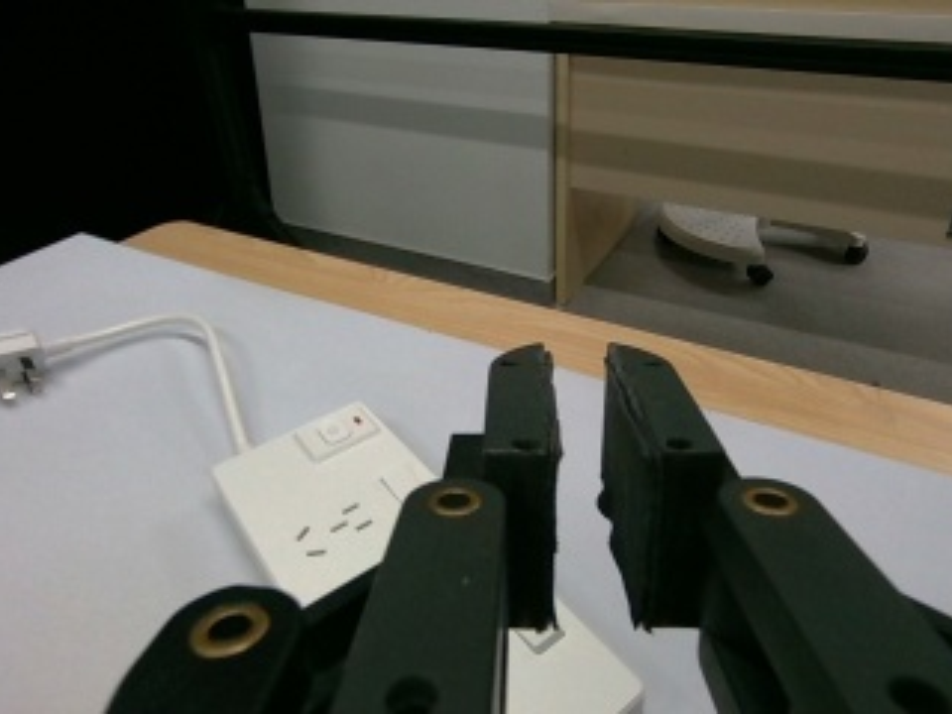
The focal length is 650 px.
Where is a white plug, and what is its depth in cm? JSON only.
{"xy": [7, 355], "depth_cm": 39.8}
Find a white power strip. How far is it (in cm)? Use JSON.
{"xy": [316, 486], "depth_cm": 30.8}
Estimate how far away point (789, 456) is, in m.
0.352
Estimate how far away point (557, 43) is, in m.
1.017
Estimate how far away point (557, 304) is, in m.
1.692
